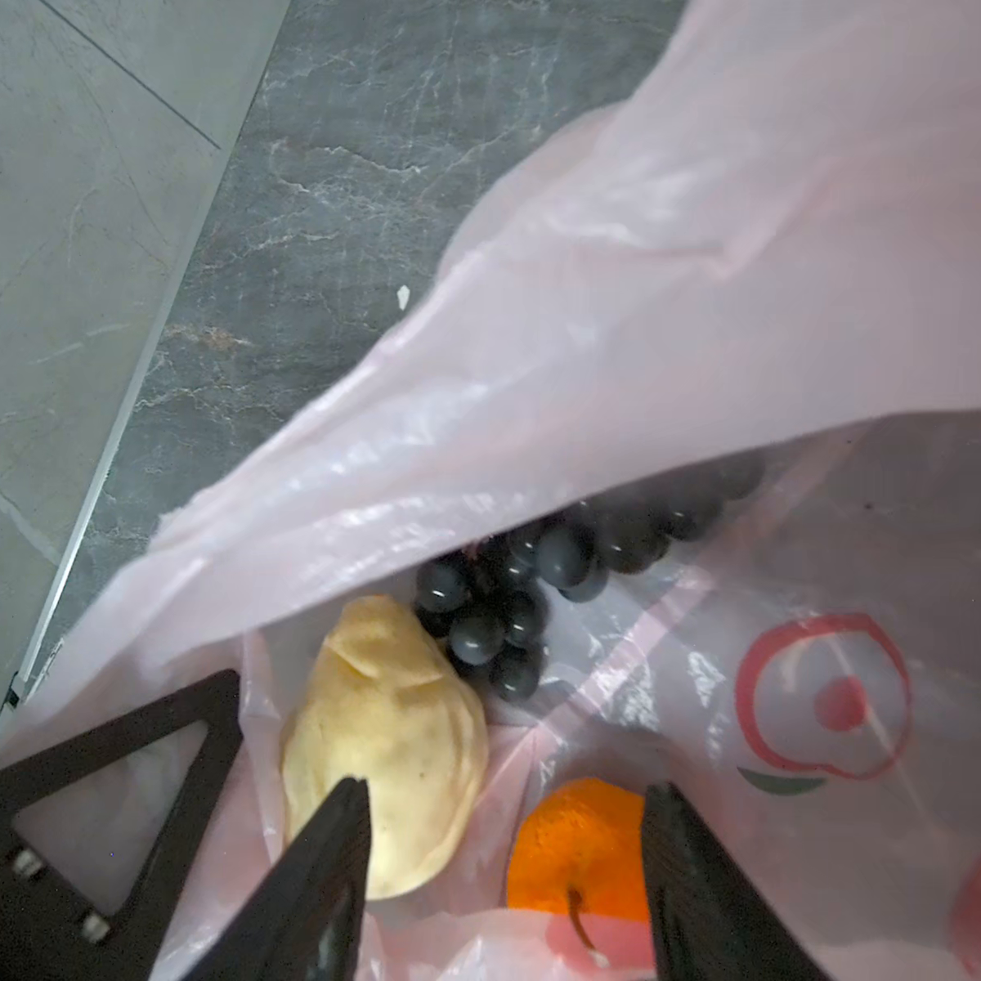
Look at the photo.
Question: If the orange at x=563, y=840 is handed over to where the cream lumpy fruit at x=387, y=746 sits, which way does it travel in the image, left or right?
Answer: left

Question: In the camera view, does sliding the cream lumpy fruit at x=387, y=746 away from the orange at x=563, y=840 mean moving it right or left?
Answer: left

